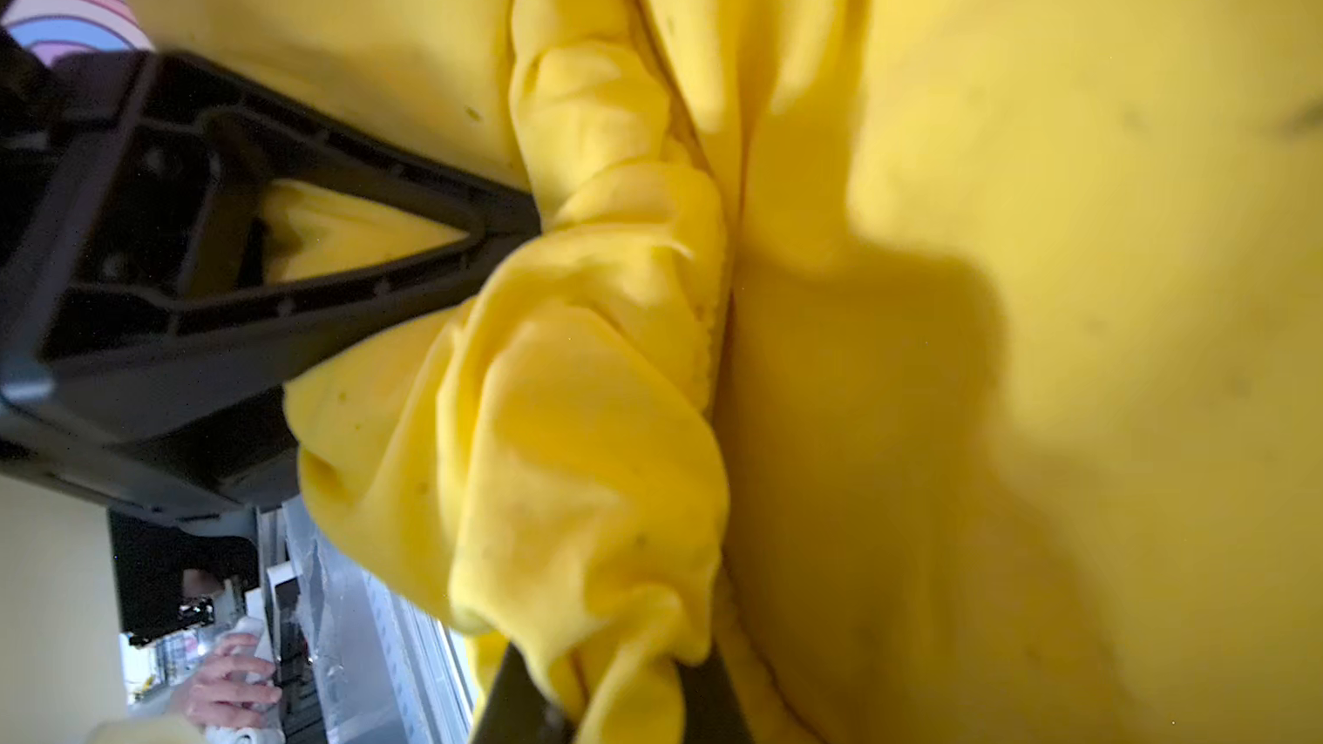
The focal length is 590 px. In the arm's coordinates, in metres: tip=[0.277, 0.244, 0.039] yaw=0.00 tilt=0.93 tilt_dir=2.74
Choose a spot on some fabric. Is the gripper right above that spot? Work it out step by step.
Fabric: at (996, 74)
Spot straight below the gripper: (738, 560)
Error right in the picture ≈ 0.044 m
Error up in the picture ≈ 0.074 m
Picture right, in the arm's axes = (cos(yaw), sin(yaw)) = (cos(0.00), sin(0.00)) = (1.000, 0.000)
Picture up, in the arm's axes = (-sin(yaw), cos(yaw)) = (0.000, 1.000)
Move = error right × picture right + error up × picture up = 0.044 × (1.000, 0.000) + 0.074 × (0.000, 1.000) = (0.044, 0.074) m
Target = tip + move = (0.277, 0.244) + (0.044, 0.074) = (0.321, 0.318) m
Distance to move = √(0.044² + 0.074²) = 0.086 m
Lined up (within 0.02 m)? 0.086 ≥ 0.02, so no
